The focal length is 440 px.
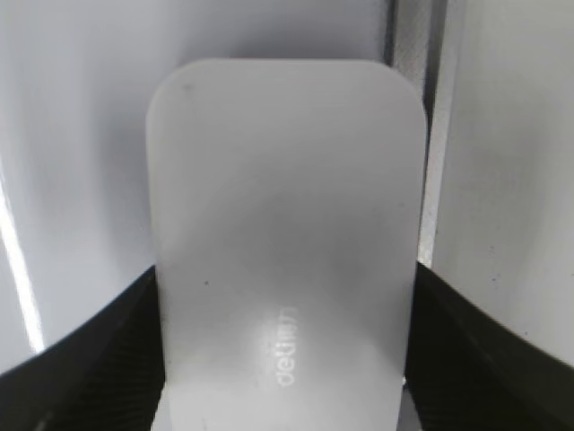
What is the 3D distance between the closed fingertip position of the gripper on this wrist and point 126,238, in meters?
0.060

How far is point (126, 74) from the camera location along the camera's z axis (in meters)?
0.130

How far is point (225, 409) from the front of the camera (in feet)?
0.356

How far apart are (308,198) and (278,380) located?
0.045 meters

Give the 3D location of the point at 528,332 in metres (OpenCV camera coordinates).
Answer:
(0.090, 0.050, 0.167)

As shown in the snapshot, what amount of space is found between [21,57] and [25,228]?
0.054m

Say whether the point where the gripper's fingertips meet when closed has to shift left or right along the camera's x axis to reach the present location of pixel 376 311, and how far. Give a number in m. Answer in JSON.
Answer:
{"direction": "right", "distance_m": 0.021}

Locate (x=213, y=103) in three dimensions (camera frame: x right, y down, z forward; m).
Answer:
(-0.015, -0.019, 0.089)

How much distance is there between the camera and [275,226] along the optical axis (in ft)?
0.312

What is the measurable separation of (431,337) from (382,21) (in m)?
0.087

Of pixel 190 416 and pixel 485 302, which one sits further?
pixel 485 302

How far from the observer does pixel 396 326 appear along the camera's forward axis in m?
0.103

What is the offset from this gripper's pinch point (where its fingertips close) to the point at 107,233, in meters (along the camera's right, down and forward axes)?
(-0.059, -0.014, 0.025)

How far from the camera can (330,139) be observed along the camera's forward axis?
9.2cm

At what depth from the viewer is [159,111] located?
0.296 ft

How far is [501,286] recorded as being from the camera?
160 mm

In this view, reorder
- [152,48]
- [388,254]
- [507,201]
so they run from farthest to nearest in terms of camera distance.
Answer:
[507,201]
[152,48]
[388,254]

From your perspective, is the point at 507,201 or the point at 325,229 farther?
the point at 507,201

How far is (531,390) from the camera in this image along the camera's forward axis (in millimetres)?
64

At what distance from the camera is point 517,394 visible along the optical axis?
0.207 ft

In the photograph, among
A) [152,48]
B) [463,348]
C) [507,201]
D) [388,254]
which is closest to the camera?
[463,348]

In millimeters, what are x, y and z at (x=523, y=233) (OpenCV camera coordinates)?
(81, 12, 154)

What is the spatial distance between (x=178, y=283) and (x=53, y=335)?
0.089m

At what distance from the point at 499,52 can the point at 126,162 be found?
0.119 metres

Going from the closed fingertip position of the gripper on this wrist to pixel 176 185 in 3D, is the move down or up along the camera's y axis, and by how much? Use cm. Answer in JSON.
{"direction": "up", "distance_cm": 2.8}

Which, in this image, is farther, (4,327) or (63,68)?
(4,327)

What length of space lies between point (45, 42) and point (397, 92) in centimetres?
10.1
